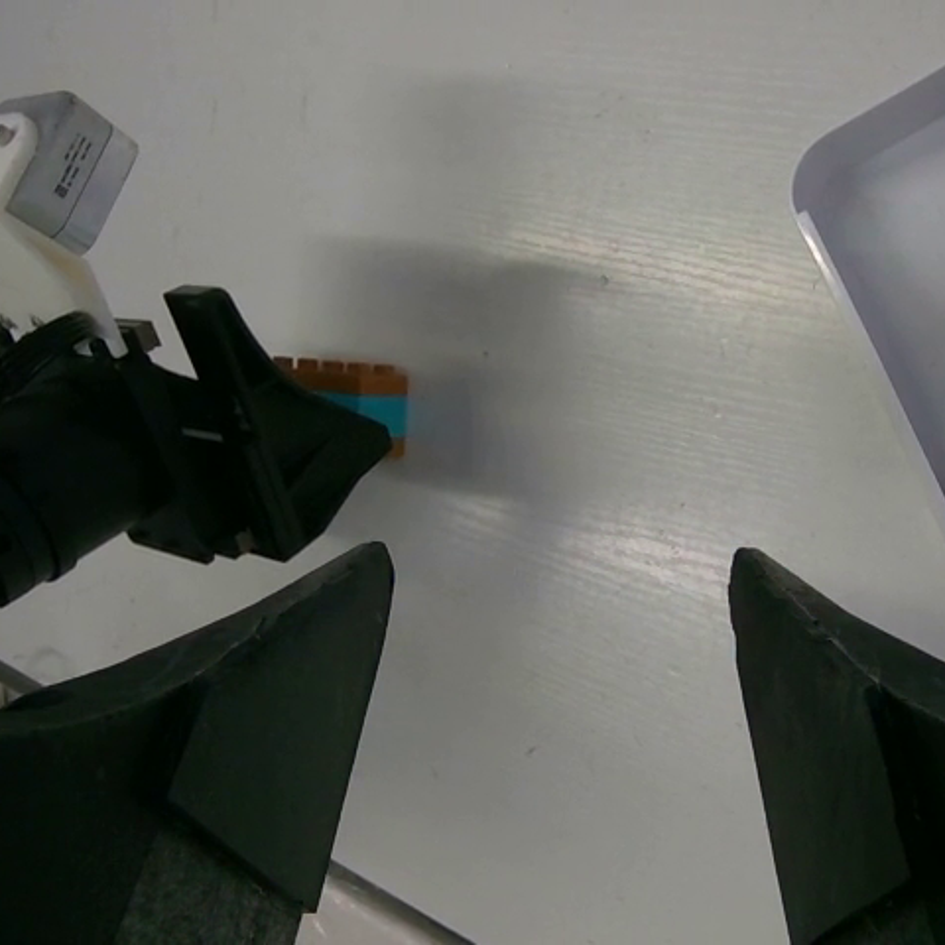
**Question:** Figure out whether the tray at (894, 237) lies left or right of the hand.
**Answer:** Right

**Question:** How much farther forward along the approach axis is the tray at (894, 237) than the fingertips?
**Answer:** 14.5 centimetres

